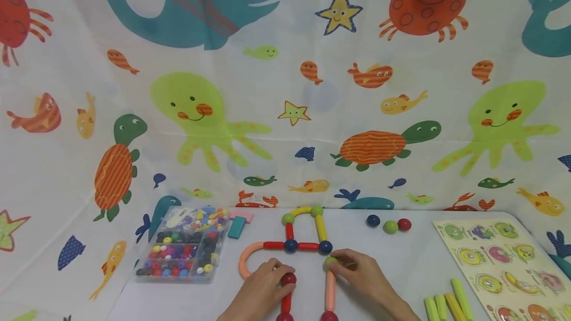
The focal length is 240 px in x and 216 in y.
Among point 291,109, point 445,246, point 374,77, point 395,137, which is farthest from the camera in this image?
point 445,246

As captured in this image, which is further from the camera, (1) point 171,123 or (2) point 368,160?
(2) point 368,160

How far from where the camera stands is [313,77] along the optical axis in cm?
42.1

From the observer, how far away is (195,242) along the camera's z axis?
0.60 m

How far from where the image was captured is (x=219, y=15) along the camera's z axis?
1.195 ft

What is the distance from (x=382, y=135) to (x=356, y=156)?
3.16 inches

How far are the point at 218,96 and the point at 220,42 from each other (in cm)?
10.6

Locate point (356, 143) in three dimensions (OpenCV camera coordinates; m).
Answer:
(0.160, -0.041, 0.537)

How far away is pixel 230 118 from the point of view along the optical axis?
0.49m

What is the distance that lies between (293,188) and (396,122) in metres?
0.32

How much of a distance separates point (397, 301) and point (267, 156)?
40.9 cm

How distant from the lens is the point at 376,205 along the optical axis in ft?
2.28

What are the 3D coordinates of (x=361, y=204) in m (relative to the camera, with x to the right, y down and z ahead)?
(0.220, 0.140, 0.688)

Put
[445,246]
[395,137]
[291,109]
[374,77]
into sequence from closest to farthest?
[374,77], [291,109], [395,137], [445,246]

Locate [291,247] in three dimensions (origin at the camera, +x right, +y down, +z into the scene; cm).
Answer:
(1.6, 23.7, 59.0)

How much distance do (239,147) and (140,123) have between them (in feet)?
0.69

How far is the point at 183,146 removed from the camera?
0.56 metres

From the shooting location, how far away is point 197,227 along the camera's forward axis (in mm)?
637

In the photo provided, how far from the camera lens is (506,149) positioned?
1.755ft

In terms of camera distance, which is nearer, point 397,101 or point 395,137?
point 397,101

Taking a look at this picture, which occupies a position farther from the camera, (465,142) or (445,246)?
(445,246)

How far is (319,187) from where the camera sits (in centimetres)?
64.0

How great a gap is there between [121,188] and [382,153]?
1.849 ft
